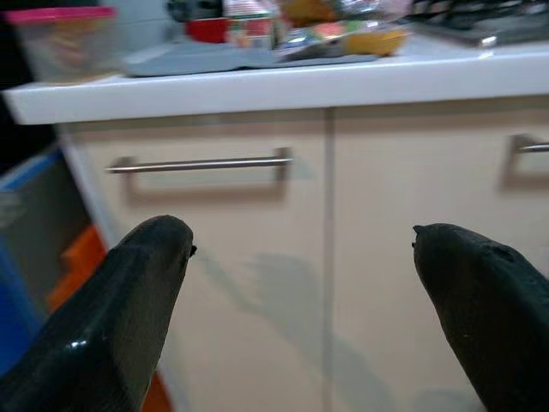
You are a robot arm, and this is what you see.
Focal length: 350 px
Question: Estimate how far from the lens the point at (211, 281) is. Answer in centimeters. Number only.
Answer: 47.7

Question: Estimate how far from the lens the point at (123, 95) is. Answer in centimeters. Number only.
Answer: 34.3

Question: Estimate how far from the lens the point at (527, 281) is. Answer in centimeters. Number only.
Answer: 6.5

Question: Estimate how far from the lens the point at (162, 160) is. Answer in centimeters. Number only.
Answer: 38.8

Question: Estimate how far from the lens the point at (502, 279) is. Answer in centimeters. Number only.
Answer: 6.7

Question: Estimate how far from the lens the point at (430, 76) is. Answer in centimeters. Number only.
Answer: 30.6

